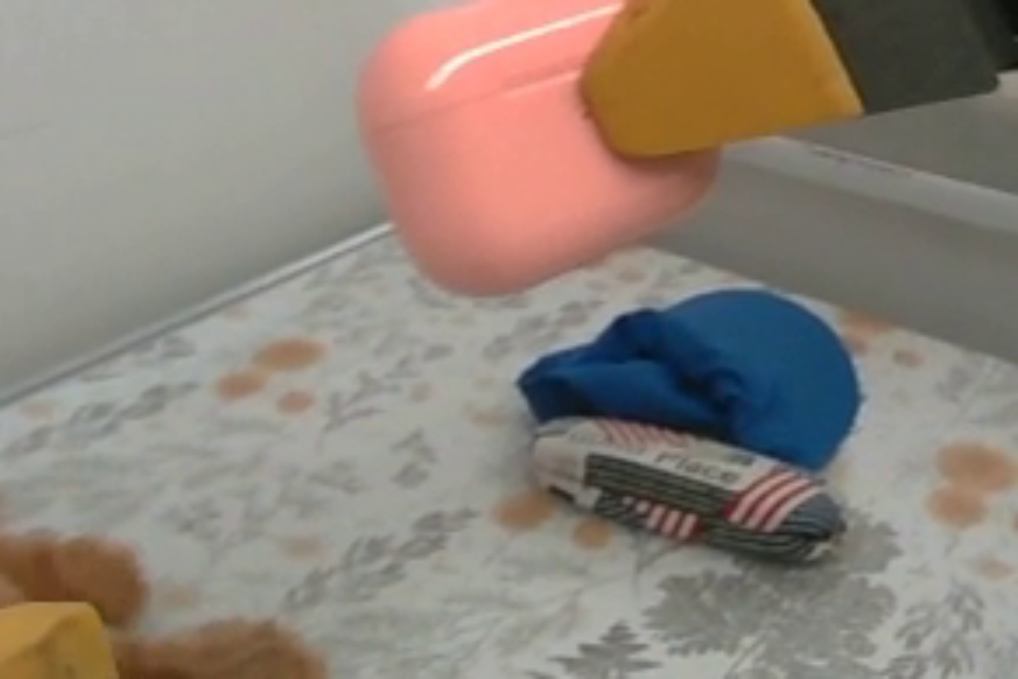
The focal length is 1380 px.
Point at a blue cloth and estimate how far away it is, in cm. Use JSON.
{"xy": [743, 365], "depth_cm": 73.2}
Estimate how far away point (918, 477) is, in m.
0.729
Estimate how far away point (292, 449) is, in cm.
71.8
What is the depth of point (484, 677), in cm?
56.9
